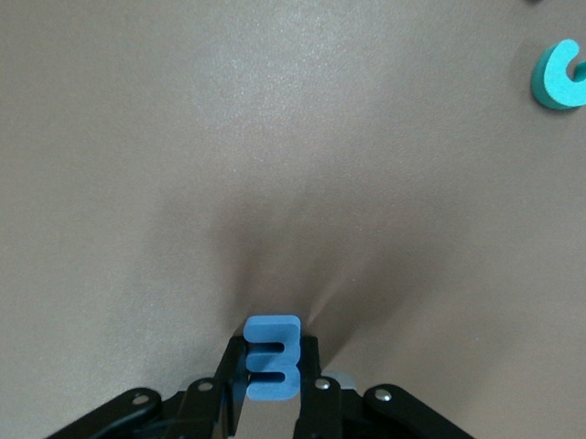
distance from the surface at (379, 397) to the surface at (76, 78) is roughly 15.8 cm
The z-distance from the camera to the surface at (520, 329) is 15.5 cm.
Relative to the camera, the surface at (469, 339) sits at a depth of 15.6 cm.
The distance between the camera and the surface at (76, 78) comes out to 13.6 cm.
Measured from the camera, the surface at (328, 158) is 14.3 cm away.
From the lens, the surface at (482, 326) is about 15.5 cm away.
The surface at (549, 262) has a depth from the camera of 15.0 cm.
